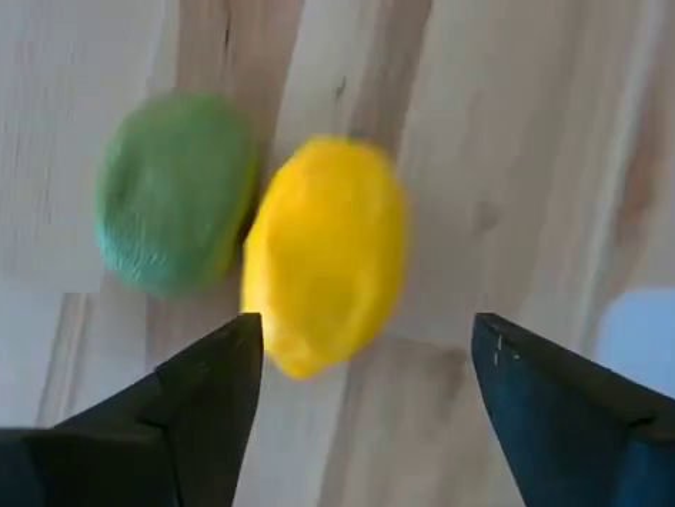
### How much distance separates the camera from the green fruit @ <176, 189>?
11.9 cm

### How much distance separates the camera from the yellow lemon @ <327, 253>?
12.3 cm

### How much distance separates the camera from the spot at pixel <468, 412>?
17.1 cm

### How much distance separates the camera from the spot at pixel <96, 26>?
14.7 cm

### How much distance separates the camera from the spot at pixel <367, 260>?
12.5 cm

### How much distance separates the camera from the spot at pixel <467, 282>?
16.8 cm

